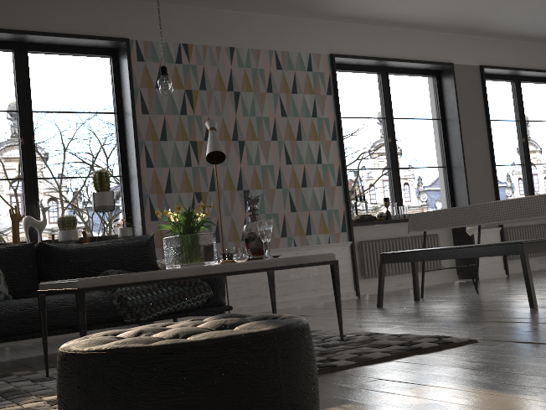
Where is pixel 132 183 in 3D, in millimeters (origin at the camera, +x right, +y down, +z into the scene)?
(-1275, -198, 6765)

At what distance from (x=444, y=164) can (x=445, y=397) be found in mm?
6790

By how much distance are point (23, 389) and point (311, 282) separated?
14.2ft

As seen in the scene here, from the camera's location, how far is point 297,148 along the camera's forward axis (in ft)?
25.0

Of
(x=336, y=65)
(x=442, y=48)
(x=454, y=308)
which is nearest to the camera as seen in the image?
(x=454, y=308)

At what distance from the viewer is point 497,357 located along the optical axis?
3130mm

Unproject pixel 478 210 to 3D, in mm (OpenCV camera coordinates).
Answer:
(1700, 48, 6091)

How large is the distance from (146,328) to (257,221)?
7.29 ft

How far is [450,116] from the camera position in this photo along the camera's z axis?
895cm

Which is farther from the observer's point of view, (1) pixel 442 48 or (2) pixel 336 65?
(1) pixel 442 48

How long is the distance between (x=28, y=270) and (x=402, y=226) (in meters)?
4.77

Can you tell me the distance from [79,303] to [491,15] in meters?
6.60

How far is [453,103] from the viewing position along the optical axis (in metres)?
8.89

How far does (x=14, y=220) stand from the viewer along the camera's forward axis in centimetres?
616

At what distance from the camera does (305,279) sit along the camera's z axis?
24.6ft

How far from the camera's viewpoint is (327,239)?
303 inches

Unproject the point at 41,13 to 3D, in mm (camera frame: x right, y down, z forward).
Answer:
(-1992, -1644, 6409)

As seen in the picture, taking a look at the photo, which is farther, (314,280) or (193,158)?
(314,280)

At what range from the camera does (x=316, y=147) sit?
305 inches

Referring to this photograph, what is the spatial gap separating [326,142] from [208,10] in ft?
5.95

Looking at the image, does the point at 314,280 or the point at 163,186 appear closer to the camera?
the point at 163,186

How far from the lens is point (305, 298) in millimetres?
7454

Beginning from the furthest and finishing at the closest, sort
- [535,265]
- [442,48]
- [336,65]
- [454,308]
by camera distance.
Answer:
[535,265] → [442,48] → [336,65] → [454,308]
